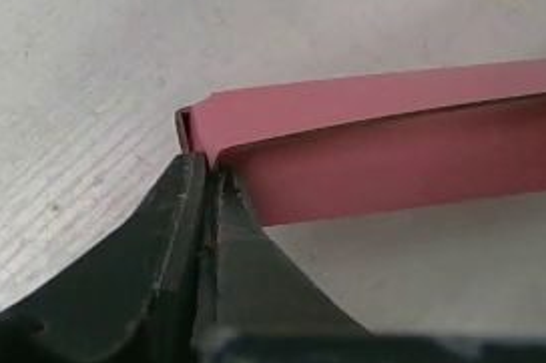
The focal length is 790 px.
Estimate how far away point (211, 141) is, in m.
0.145
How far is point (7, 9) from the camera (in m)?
0.239
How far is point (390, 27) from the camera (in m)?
0.243
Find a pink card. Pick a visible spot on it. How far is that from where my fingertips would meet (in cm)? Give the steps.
Where the fingertips would meet: at (206, 180), depth: about 14.9 cm
Pink card: at (386, 141), depth: about 15.3 cm
Forward = object depth - fingertip depth = 15.3 - 14.9 = 0.4 cm
Right of the fingertips: about 3.5 cm
Down from the fingertips: about -0.7 cm
Distance = sqrt(forward^2 + right^2 + down^2) = sqrt(0.4^2 + 3.5^2 + (-0.7)^2) = 3.6 cm
